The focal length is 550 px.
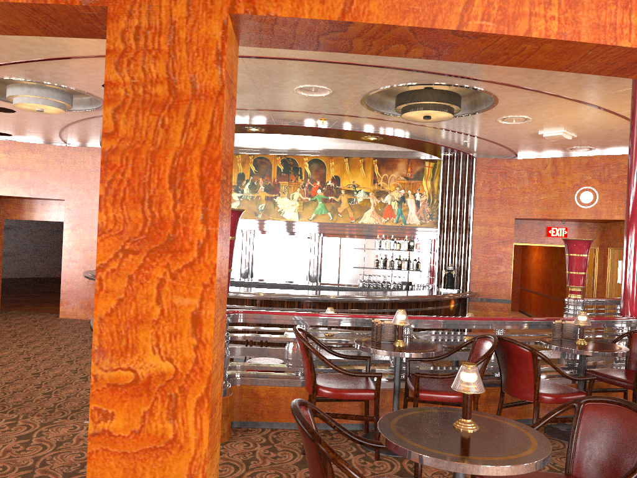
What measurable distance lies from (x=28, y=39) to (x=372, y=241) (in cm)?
728

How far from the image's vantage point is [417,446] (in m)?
1.93

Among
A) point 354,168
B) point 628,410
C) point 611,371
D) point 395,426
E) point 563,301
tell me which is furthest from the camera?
point 563,301

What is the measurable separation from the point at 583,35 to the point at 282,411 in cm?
332

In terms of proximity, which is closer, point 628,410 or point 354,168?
point 628,410

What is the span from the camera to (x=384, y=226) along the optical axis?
10.9 m

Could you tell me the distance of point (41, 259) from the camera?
70.1ft

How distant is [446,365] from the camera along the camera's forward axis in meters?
8.64

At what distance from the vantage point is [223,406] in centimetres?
380

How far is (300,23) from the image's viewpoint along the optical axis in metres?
1.61

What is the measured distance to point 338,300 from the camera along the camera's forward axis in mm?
8228

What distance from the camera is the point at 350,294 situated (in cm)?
852

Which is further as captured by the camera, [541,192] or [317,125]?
[541,192]

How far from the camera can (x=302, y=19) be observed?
1.58 metres

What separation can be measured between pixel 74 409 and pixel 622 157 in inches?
356

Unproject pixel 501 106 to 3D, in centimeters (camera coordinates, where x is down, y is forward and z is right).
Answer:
(-173, 680, 225)

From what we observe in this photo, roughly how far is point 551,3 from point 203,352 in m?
1.44

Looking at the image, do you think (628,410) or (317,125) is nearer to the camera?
(628,410)

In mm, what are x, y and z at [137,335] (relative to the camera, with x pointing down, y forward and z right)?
(250, 1561, -513)

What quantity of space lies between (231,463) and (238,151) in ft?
27.8

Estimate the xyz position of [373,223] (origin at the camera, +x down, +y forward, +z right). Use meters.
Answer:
(-0.45, 10.92, 1.09)

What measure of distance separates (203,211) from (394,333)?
268cm

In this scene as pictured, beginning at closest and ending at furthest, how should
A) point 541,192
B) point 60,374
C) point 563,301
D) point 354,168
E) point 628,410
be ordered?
point 628,410, point 60,374, point 541,192, point 354,168, point 563,301
